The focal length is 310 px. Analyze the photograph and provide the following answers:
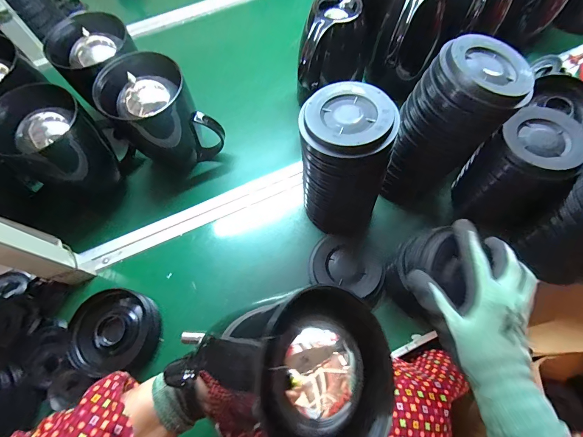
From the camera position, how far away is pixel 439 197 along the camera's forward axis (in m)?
0.573

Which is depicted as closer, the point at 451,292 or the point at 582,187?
the point at 451,292

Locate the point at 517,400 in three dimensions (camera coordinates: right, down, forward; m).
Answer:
(0.195, 0.158, 0.271)

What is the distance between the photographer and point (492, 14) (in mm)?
601

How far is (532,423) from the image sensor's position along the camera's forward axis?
25.9 centimetres

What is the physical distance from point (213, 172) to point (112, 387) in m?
0.395

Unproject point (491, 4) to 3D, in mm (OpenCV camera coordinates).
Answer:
(371, -398, 581)

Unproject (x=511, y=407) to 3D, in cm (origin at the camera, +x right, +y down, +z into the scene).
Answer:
(18.9, 16.3, 26.9)

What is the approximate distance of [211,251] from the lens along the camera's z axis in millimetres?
550

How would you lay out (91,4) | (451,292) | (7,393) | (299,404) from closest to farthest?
(299,404) < (451,292) < (7,393) < (91,4)

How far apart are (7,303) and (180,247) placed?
27.9 cm

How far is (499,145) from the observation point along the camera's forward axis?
448 millimetres

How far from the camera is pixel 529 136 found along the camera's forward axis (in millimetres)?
435

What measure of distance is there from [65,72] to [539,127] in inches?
28.67

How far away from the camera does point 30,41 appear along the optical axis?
2.351 ft

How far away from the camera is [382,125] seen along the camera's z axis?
37.0cm

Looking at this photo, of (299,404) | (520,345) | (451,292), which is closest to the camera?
(299,404)

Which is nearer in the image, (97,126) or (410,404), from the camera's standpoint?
(410,404)

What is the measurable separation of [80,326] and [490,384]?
0.532m

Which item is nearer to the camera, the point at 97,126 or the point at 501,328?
the point at 501,328

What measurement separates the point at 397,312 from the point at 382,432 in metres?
0.285

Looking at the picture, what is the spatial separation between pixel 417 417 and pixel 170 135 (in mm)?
538

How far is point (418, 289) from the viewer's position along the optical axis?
334mm
